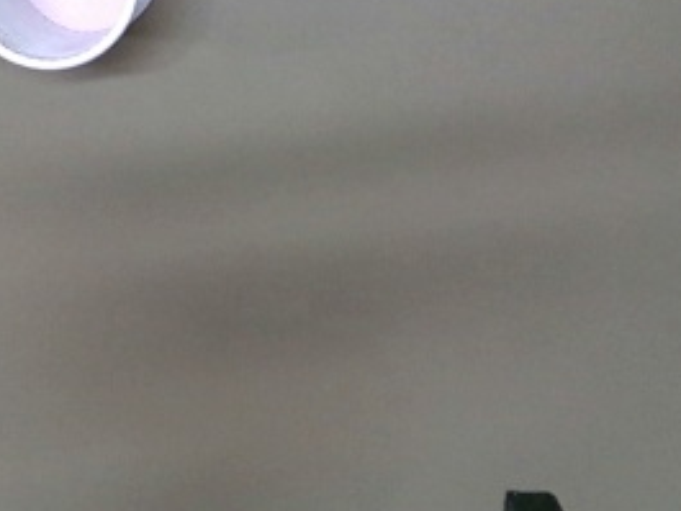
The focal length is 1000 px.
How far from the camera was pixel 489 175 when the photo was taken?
0.594 m

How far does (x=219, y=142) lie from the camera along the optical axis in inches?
22.86

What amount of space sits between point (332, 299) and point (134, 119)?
0.530 ft

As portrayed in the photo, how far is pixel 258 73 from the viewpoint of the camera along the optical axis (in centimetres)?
56.8

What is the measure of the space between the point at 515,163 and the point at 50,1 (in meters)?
0.285

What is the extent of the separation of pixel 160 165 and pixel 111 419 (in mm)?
170

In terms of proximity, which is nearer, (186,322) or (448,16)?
(448,16)

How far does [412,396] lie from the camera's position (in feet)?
2.097

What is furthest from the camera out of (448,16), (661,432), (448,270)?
(661,432)

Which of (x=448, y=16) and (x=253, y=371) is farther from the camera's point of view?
(x=253, y=371)

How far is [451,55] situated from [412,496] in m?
0.284

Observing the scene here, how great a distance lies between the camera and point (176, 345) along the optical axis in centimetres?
62.2

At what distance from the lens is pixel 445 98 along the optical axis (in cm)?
57.7

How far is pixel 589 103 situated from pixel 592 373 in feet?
0.557

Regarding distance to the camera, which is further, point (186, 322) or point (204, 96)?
point (186, 322)

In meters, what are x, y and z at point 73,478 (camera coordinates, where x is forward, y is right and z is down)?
(0.650, -0.173, 0.142)

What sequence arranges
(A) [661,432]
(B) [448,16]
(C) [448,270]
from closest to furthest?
1. (B) [448,16]
2. (C) [448,270]
3. (A) [661,432]

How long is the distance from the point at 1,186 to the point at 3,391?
5.29 inches

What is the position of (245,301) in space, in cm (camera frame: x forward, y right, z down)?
(61.4, -5.9, 2.7)

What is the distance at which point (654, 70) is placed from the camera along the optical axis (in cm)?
57.6

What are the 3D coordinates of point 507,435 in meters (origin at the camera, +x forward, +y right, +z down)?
(0.650, 0.103, 0.111)

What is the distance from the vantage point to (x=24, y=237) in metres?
0.596

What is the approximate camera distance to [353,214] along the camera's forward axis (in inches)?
23.55
